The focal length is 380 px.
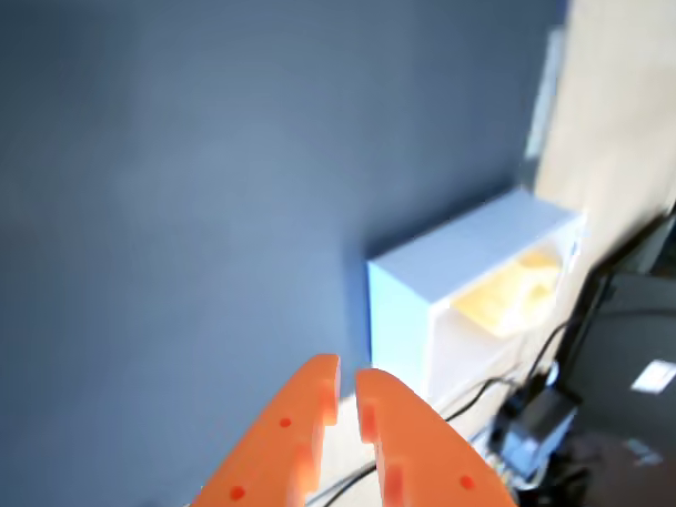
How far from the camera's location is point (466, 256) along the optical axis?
0.727 ft

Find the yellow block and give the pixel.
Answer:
(510, 297)

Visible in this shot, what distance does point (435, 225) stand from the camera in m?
0.251

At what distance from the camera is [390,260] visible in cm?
22.6

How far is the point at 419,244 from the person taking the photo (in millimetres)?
237

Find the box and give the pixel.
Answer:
(415, 311)
